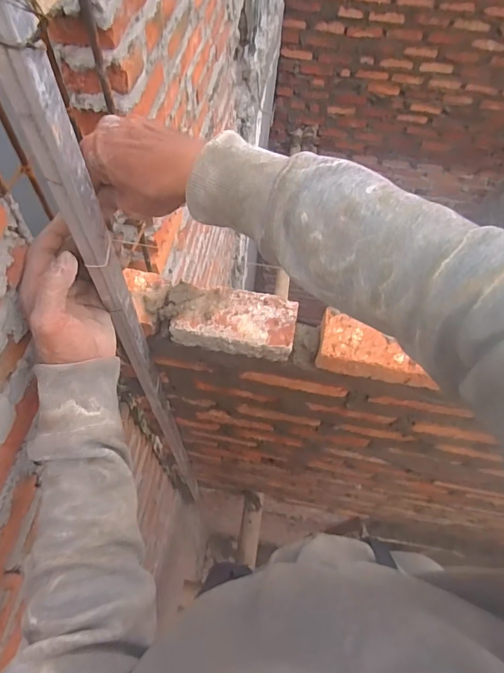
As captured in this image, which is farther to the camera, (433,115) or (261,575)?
(433,115)

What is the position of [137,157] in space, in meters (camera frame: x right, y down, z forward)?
(-0.089, -0.139, 0.328)

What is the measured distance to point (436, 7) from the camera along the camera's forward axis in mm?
1984

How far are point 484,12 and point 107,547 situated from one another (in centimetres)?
263.6

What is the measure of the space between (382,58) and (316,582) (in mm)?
2576

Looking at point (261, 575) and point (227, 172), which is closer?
point (227, 172)

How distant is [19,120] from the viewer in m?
0.25

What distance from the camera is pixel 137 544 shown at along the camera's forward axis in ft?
1.28

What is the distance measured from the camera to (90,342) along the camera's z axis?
1.273ft

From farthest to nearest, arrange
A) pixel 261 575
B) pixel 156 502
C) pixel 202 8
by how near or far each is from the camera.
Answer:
pixel 156 502
pixel 202 8
pixel 261 575

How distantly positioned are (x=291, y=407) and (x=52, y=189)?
1.656 ft

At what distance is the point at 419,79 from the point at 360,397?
236.0 centimetres

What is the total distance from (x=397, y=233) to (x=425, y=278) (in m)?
0.03

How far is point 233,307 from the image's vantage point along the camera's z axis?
1.832 feet

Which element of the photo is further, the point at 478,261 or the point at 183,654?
the point at 183,654

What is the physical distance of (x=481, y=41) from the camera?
6.925 ft

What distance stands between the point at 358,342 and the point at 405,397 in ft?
0.38

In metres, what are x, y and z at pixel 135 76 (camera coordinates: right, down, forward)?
(-0.149, -0.332, 0.537)

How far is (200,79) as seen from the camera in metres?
0.90

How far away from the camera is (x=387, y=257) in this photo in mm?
269

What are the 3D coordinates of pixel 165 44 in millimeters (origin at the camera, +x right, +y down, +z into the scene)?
(-132, -444, 638)

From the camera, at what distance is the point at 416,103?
243.6 cm

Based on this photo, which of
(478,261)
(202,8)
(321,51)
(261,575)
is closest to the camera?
(478,261)
